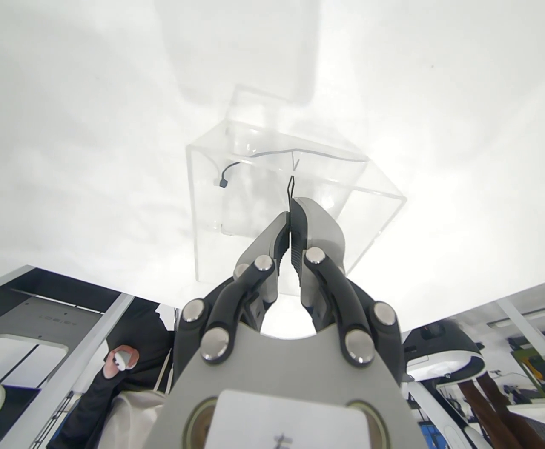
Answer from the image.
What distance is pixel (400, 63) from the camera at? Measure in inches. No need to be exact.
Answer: 3
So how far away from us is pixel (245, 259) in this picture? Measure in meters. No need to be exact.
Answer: 0.09
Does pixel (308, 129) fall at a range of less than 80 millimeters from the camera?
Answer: no
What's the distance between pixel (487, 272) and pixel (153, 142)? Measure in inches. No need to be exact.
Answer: 12
